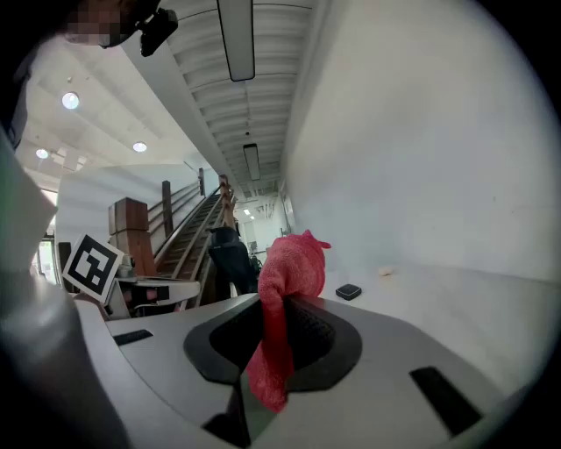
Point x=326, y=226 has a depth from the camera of 1.3 metres.
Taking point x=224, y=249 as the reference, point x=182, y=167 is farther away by 2.2 metres.
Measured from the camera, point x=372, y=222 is 0.7 metres away.
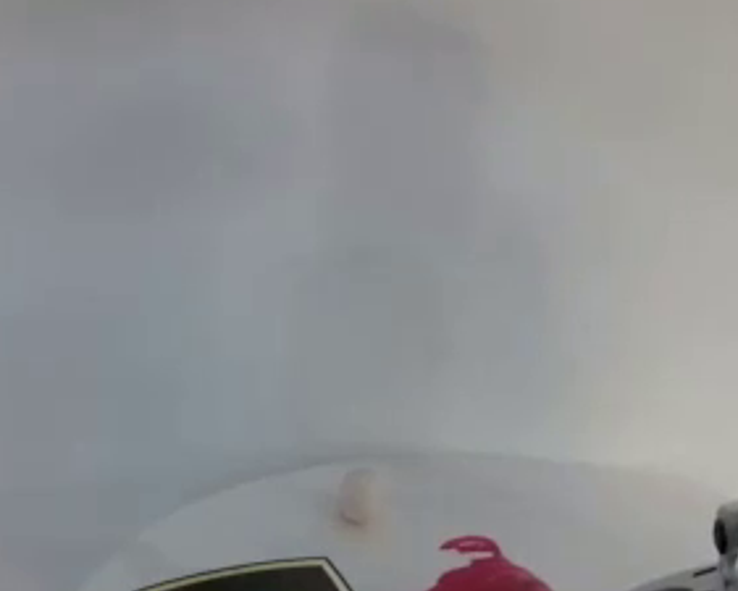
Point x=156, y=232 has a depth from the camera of 0.4 metres.
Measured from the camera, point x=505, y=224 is 0.6 metres away.
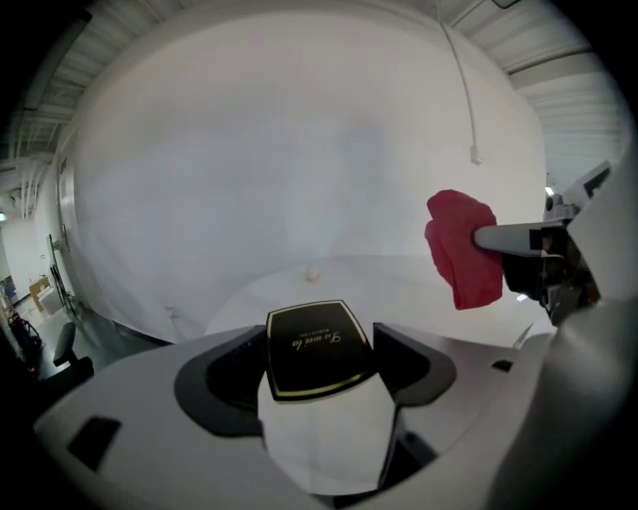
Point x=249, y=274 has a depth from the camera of 0.6 metres.
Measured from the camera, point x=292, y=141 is 0.5 metres away.
